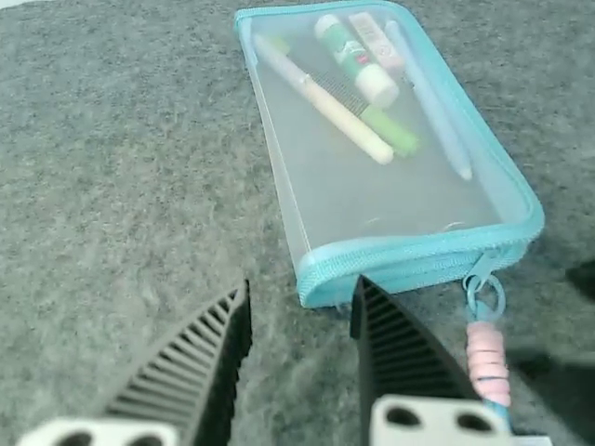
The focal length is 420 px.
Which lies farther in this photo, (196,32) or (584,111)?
(196,32)

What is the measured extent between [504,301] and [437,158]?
8.0 cm

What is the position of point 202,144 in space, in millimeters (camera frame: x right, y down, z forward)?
(-60, -51, 265)

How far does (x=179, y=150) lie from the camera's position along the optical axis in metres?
0.26

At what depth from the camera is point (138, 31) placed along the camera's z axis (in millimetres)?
329

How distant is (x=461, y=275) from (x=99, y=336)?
176 millimetres

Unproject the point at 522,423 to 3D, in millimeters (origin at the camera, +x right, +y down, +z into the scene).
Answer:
(94, 83, 176)

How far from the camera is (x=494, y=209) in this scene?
215mm

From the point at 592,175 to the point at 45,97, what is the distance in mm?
352

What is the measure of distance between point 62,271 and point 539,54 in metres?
0.34

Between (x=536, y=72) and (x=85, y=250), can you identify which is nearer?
(x=85, y=250)

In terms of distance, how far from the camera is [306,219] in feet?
0.75

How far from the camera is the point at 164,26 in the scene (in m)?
0.33

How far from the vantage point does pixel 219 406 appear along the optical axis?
91 mm

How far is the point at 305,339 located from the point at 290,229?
0.06 meters

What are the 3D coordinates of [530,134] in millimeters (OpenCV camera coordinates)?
(144, -56, 261)

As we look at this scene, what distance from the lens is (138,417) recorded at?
0.253 feet

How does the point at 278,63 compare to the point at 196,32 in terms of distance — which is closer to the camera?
the point at 278,63

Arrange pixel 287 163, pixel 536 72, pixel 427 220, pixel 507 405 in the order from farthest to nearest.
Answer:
pixel 536 72 > pixel 287 163 > pixel 427 220 > pixel 507 405

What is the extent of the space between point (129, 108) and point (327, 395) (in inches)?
8.73

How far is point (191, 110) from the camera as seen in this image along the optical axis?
28.2 centimetres

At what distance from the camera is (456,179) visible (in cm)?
22.0

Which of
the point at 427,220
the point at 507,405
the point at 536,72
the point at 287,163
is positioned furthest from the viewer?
the point at 536,72
